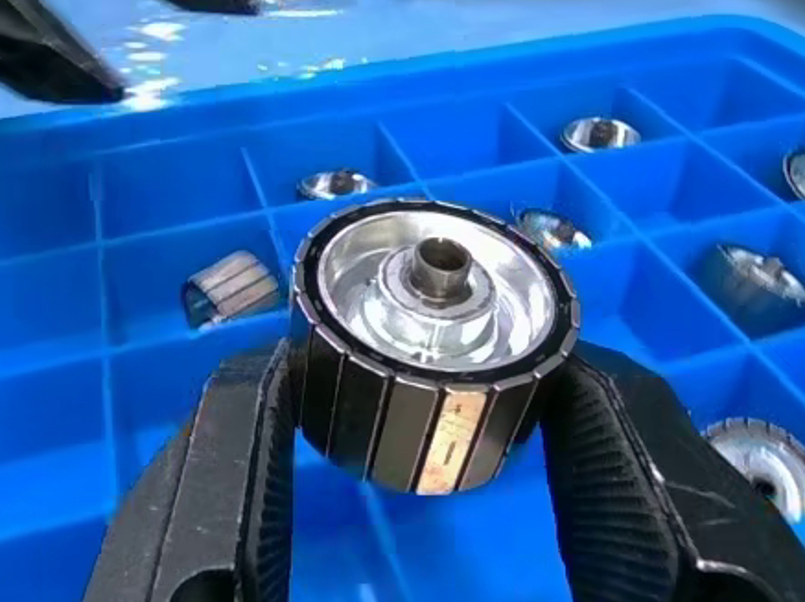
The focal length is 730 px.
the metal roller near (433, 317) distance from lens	87 mm
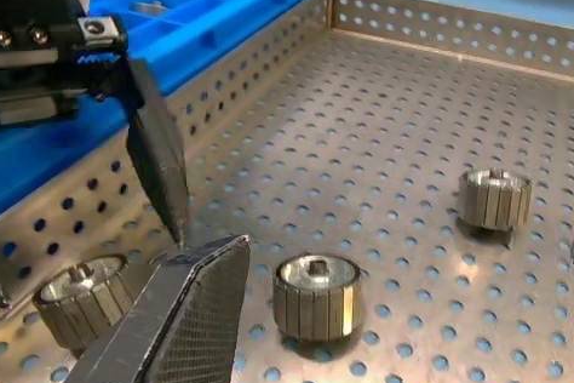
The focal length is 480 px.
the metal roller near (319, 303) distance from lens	192 mm
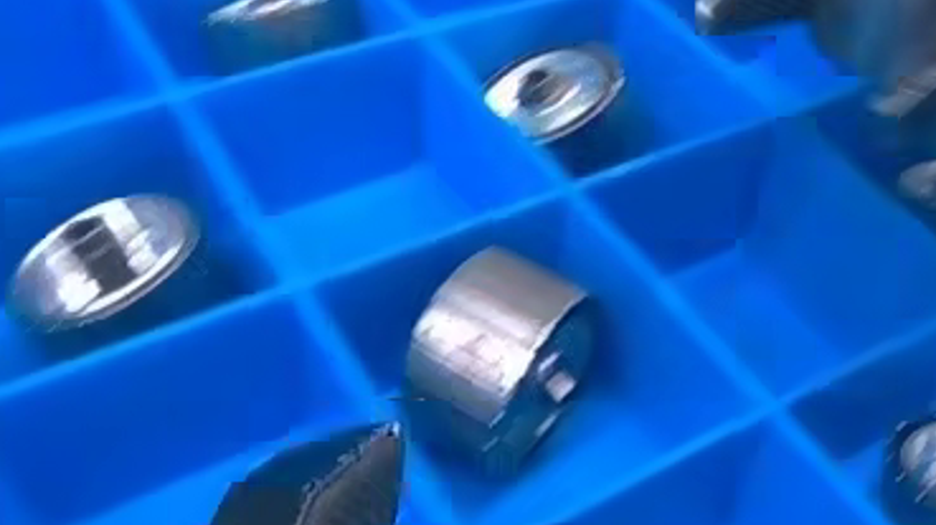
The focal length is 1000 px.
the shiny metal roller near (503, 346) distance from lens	163 mm
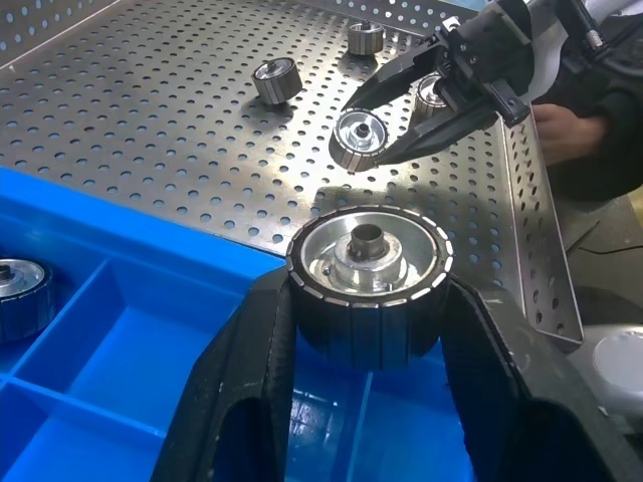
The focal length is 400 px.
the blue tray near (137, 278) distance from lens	162 mm
